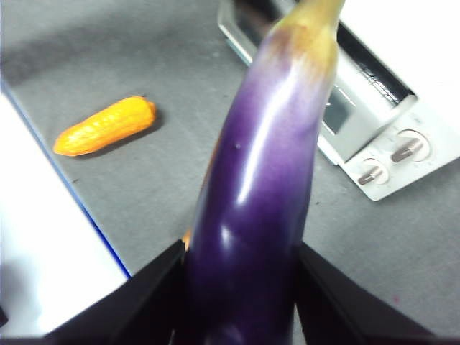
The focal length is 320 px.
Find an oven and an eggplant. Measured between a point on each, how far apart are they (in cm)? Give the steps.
Oven: at (374, 108), depth ≈ 34.8 cm
Eggplant: at (262, 187), depth ≈ 9.2 cm
Gap in the image plane ≈ 15.8 cm
Depth gap = 34.8 − 9.2 = 25.6 cm
Distance = √(gap in the image plane² + depth gap²) = √(15.8² + 25.6²) = 30.1 cm
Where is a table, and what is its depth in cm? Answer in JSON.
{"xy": [166, 173], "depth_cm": 45.0}
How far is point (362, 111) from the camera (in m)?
0.365
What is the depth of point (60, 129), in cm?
45.3
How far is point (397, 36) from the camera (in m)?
0.315
